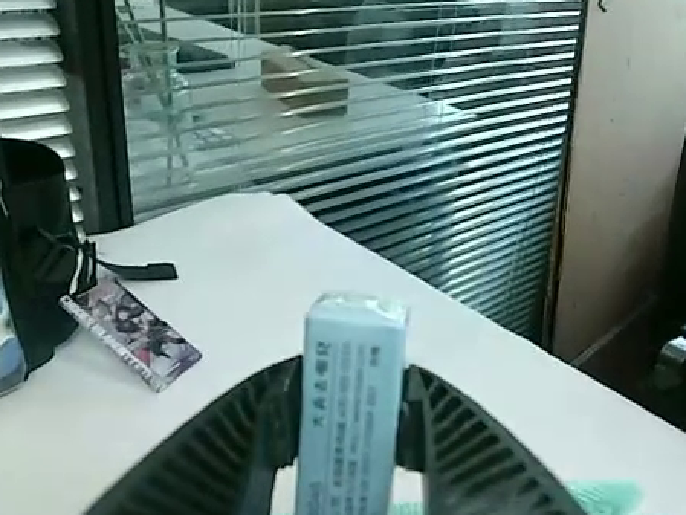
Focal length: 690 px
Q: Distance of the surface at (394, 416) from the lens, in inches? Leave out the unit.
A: 4.9
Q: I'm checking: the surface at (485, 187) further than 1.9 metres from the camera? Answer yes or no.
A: No
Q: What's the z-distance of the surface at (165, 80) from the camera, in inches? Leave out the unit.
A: 28.1
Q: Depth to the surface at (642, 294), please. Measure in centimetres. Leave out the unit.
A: 142.5
